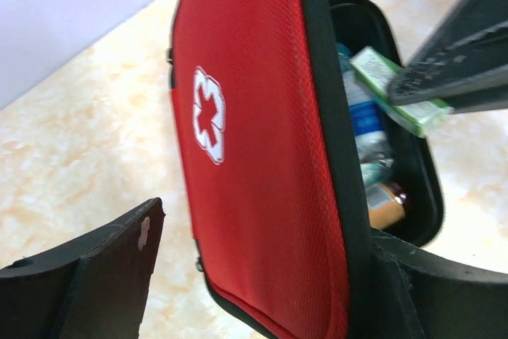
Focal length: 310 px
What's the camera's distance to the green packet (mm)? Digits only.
168
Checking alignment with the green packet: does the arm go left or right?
right
